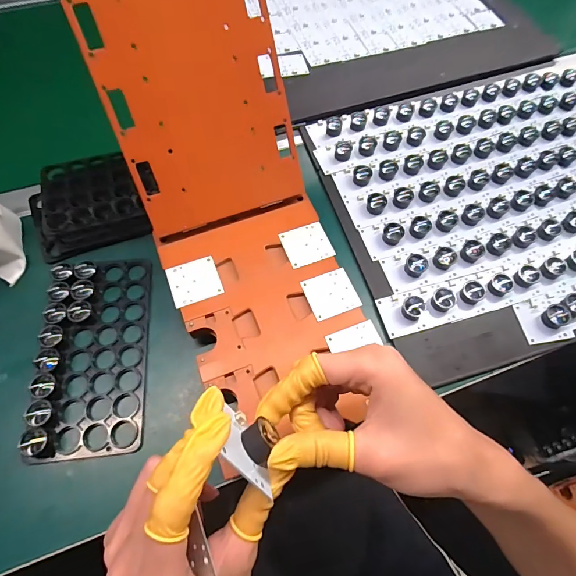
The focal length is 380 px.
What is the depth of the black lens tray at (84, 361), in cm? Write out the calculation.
Edges: (90, 261), (79, 459)
Actual size ≈ 19.1 cm
Size in the image = sqrt((90 - 79)^2 + (459 - 261)^2) = 198 px
Distance = focal length * actual size / size in the image = 380 * 19.1 / 198 = 36.7 cm
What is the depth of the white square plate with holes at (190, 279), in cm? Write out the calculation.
Edges: (170, 289), (218, 273)
Actual size ≈ 5.0 cm
Size in the image = sqrt((218 - 170)^2 + (289 - 273)^2) = 51 px
Distance = focal length * actual size / size in the image = 380 * 5.0 / 51 = 37.3 cm
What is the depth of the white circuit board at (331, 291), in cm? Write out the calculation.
Edges: (308, 303), (353, 286)
Actual size ≈ 4.7 cm
Size in the image = sqrt((353 - 308)^2 + (303 - 286)^2) = 48 px
Distance = focal length * actual size / size in the image = 380 * 4.7 / 48 = 37.2 cm
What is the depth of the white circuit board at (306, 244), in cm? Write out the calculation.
Edges: (285, 252), (328, 238)
Actual size ≈ 4.7 cm
Size in the image = sqrt((328 - 285)^2 + (252 - 238)^2) = 45 px
Distance = focal length * actual size / size in the image = 380 * 4.7 / 45 = 39.7 cm
